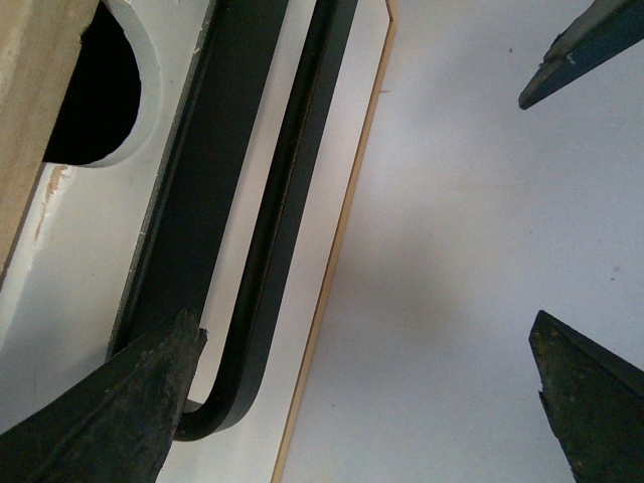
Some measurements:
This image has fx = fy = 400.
Input: What's the distance from the claw tips to the long black bar handle located at (270,231), in m?
Output: ~0.034m
Input: Is the closest approach of the TCP's axis to the drawer located at (324,192) within 0.05m? (Y/N)
Output: Y
